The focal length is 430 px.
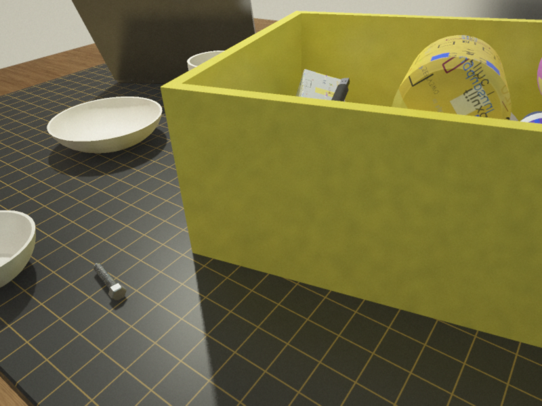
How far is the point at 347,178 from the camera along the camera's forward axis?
1.016ft

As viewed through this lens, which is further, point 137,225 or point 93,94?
point 93,94

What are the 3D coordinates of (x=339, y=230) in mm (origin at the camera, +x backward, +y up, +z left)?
(-338, -22, -54)

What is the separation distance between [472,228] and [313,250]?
0.12 meters

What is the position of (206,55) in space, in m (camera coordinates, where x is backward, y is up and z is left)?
(-0.637, 0.219, 0.096)

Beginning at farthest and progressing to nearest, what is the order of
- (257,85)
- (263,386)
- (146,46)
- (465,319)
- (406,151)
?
(146,46) > (257,85) > (465,319) > (263,386) > (406,151)

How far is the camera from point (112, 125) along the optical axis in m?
0.69

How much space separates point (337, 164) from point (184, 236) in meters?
0.21

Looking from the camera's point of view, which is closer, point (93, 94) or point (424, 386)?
point (424, 386)

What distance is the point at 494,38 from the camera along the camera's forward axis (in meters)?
0.48

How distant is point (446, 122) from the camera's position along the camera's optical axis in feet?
0.85

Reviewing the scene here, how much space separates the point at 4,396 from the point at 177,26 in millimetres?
1231

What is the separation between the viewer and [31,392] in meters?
0.31

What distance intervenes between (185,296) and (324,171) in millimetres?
170

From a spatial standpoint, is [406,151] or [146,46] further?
[146,46]

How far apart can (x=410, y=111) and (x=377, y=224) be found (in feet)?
0.29

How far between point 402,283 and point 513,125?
0.15 m

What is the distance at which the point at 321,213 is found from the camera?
33.6cm

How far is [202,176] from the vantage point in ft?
1.20

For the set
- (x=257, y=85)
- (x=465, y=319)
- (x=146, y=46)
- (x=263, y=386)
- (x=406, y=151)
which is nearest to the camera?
(x=406, y=151)

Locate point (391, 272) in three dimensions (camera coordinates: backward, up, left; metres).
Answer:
(-0.340, -0.055, -0.096)

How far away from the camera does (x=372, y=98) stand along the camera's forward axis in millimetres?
567

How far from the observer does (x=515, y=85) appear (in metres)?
0.49
